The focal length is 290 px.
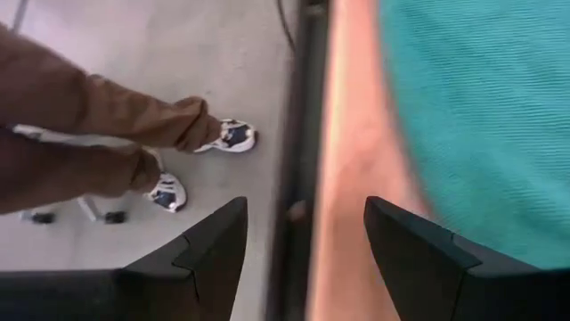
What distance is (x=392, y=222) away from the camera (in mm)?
84

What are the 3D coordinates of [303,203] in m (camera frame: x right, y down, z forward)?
(0.009, 0.019, 0.132)

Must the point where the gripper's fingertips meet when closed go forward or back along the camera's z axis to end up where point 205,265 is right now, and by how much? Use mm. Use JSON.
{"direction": "back", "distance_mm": 48}

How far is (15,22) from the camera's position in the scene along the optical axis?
5.152ft

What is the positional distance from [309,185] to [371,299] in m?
0.054

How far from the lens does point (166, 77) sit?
46.53 inches

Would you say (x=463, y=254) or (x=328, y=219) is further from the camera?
(x=328, y=219)

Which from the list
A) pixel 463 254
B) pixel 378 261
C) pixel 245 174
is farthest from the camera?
pixel 245 174

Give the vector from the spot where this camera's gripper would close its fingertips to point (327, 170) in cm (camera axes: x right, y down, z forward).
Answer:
(1.0, -1.4, 2.2)

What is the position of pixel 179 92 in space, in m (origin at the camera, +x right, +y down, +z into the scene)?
(-0.413, -0.278, 1.150)

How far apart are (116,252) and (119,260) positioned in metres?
0.035

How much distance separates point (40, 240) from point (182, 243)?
5.238 ft

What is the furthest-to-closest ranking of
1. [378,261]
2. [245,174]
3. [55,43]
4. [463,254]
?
[55,43] → [245,174] → [378,261] → [463,254]

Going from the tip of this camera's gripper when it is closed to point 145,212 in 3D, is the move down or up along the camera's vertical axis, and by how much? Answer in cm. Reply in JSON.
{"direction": "down", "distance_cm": 17.7}

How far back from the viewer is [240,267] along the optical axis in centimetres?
9.3

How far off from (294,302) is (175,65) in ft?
4.046

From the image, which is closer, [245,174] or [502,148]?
[502,148]

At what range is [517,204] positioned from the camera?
0.342 feet

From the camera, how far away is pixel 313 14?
0.149 metres

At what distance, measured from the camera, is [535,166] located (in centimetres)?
10.7

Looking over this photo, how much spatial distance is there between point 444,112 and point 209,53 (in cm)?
115.8

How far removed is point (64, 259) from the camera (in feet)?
3.883

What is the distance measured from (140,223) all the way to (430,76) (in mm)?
1185

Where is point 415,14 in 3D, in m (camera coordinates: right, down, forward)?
(0.062, -0.068, 0.133)

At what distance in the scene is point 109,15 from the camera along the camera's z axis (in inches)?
53.61

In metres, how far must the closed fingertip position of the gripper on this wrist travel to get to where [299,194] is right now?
0.025
